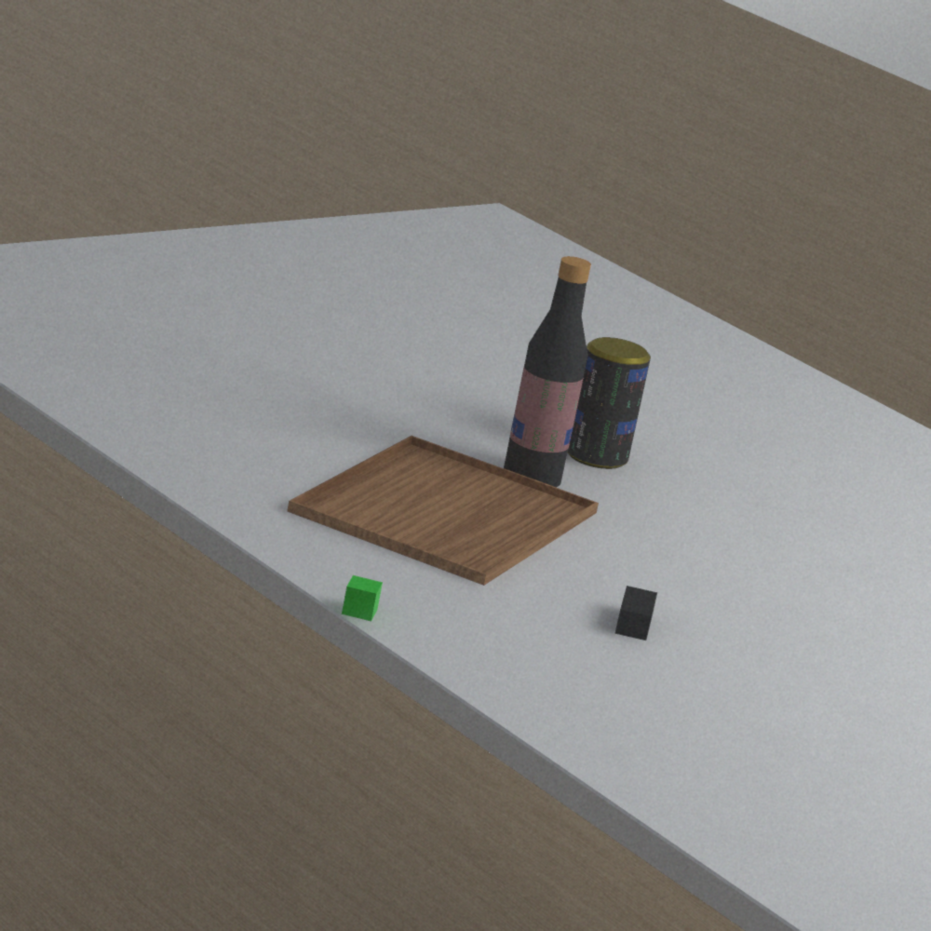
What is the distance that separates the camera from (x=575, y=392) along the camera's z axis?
331.7 cm

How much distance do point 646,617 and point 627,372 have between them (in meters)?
0.416

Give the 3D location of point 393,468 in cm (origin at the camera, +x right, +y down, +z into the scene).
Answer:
(-7.1, 0.3, 331.4)

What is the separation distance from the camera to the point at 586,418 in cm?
340.8

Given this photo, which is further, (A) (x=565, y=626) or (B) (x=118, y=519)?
(B) (x=118, y=519)

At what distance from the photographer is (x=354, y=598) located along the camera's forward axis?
2971 mm

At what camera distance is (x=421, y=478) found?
10.833ft

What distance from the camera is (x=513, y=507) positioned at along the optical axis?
327.6 centimetres

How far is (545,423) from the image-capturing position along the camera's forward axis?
10.878ft

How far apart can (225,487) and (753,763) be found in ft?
2.076

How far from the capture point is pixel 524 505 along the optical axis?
3.288 metres

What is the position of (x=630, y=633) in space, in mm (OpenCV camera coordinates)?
(150, 153, 3046)

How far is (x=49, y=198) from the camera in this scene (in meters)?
6.434

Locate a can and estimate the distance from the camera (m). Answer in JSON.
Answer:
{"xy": [609, 402], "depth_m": 3.395}

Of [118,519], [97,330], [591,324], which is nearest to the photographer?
[97,330]

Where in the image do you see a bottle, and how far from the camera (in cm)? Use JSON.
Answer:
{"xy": [551, 382], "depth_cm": 330.0}

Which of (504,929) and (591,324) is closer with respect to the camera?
(591,324)

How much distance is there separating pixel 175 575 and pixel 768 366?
54.21 inches

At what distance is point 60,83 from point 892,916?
4825 mm
